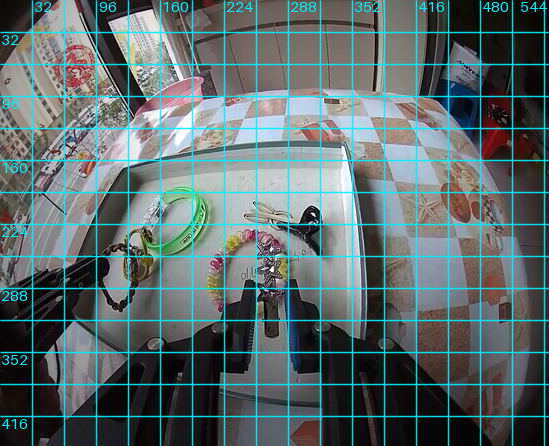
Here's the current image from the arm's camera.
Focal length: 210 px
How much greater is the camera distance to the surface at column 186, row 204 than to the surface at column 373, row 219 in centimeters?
Roughly 4.4 cm
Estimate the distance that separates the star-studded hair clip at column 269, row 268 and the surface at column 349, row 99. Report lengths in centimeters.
Roughly 31.4 cm
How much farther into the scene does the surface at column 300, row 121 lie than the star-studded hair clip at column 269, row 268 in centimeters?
Roughly 10.5 cm
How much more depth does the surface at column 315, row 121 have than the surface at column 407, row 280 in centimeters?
Roughly 12.0 cm
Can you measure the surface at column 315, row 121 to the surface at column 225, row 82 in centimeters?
Roughly 129.7 cm
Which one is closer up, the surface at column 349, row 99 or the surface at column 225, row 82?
The surface at column 349, row 99
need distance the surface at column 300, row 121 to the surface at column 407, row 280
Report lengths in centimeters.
Roughly 24.4 cm
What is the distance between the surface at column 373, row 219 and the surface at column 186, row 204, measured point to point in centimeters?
Roughly 19.1 cm
